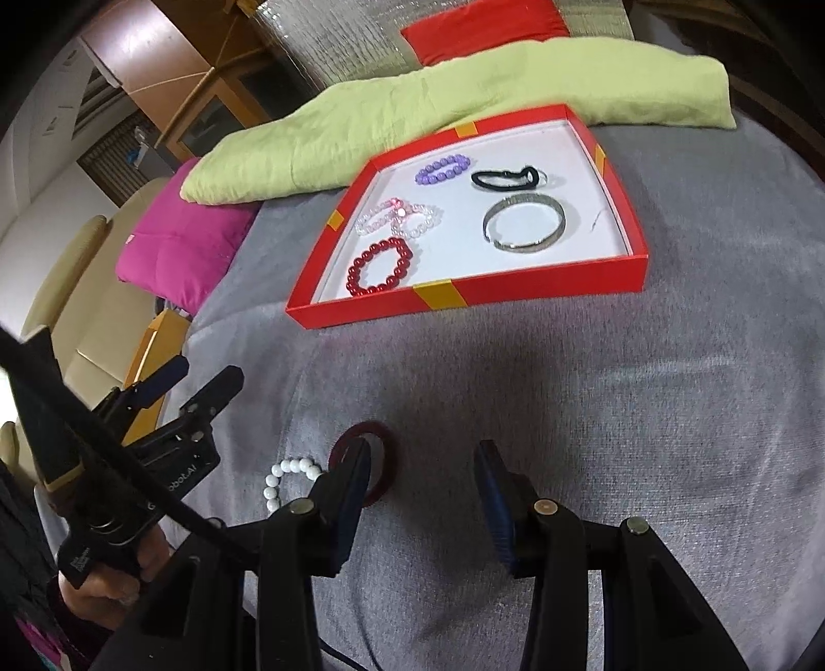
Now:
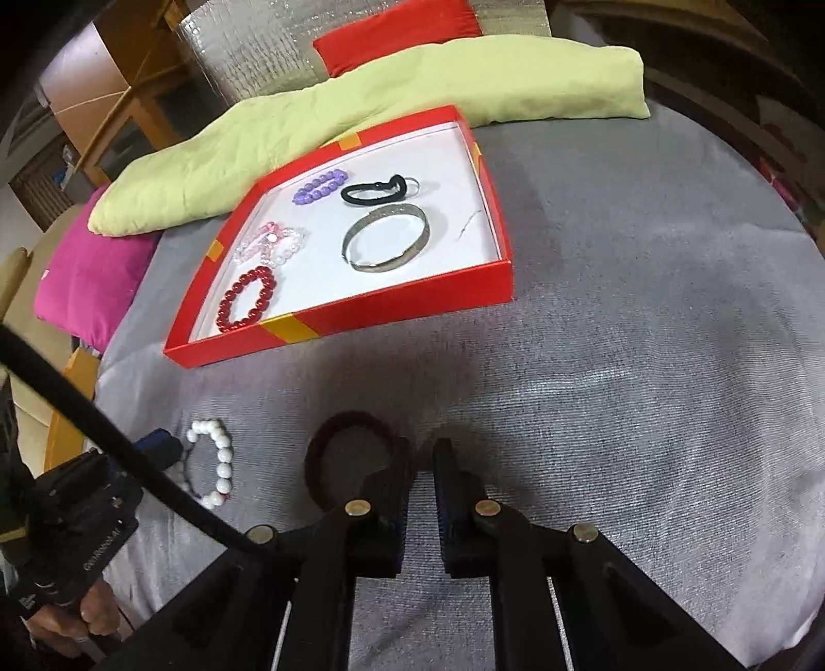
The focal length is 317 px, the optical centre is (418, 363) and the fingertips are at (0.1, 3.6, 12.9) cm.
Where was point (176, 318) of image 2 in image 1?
[298, 280]
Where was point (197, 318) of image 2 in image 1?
[319, 282]
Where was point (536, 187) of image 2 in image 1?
[650, 190]
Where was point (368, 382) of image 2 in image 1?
[520, 349]
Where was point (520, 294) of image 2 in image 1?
[647, 286]
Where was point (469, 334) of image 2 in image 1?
[608, 315]
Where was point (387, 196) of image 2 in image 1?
[518, 185]
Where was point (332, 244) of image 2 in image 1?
[468, 224]
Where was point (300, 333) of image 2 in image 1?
[448, 301]
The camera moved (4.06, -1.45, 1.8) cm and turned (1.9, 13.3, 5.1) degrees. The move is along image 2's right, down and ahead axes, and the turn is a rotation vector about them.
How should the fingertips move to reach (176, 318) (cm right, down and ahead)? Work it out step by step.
In image 1: (298, 280)
Lens distortion: too large to triangulate
Depth ≈ 21.5 cm
Right of the camera ≈ -21.1 cm
Down from the camera ≈ -3.9 cm
From the fingertips = (right, down, depth) − fingertips = (-21.1, -3.9, 21.5) − (0.1, 3.6, 12.9) = (-21.2, -7.5, 8.6) cm
Between the fingers? no
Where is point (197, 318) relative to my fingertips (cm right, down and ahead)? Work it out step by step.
In image 1: (319, 282)
Lens distortion: too large to triangulate
Depth ≈ 23.7 cm
Right of the camera ≈ -20.3 cm
Down from the camera ≈ -4.1 cm
From the fingertips = (right, down, depth) − fingertips = (-20.3, -4.1, 23.7) − (0.1, 3.6, 12.9) = (-20.4, -7.7, 10.8) cm
Between the fingers? no
